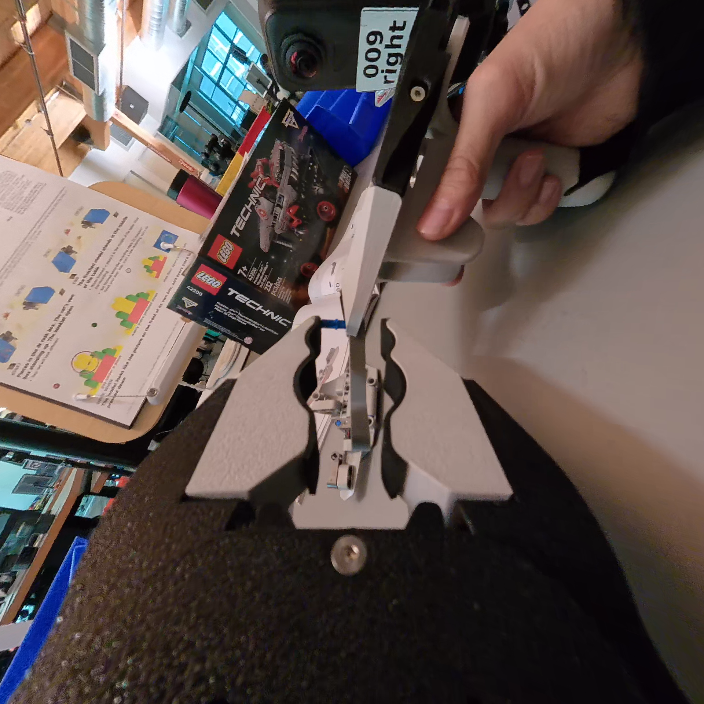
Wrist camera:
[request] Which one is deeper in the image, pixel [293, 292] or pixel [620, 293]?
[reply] pixel [293, 292]
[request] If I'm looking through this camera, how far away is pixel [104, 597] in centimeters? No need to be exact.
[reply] 5
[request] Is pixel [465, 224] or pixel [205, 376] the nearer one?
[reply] pixel [465, 224]
